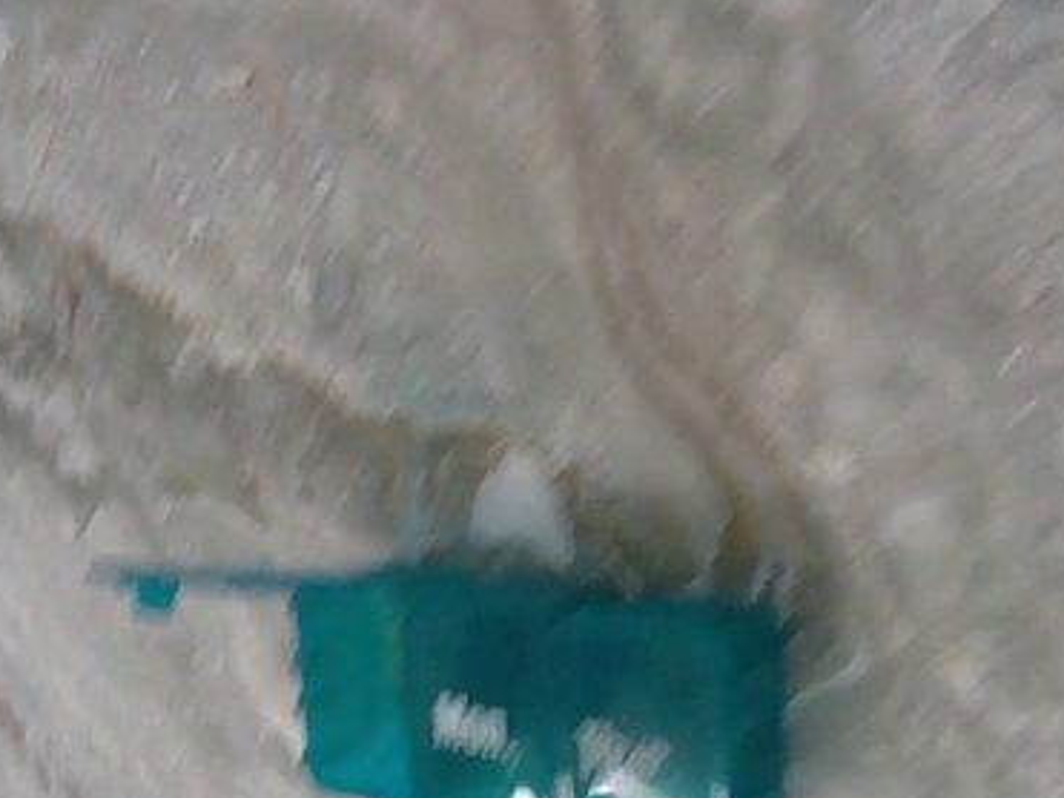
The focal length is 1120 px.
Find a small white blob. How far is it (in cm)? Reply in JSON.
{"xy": [520, 506], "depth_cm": 19.3}
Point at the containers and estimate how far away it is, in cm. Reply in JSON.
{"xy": [534, 713], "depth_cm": 16.6}
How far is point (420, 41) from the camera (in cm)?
19.1
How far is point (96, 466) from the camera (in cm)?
26.2
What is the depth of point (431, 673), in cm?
17.8
